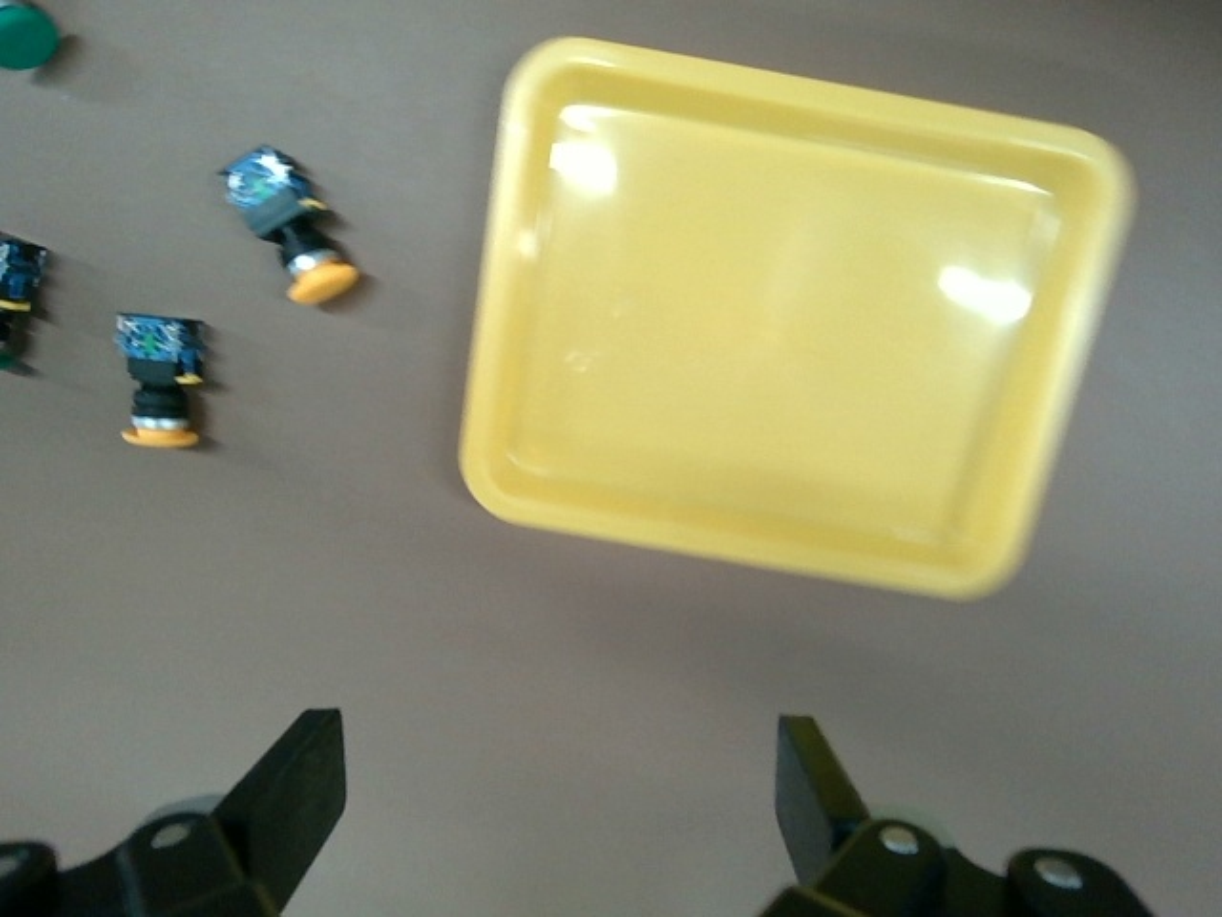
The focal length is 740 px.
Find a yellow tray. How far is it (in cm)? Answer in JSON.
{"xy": [795, 316], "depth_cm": 43.4}
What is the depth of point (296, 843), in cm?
12.7
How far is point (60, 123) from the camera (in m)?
0.418
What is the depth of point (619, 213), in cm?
42.4
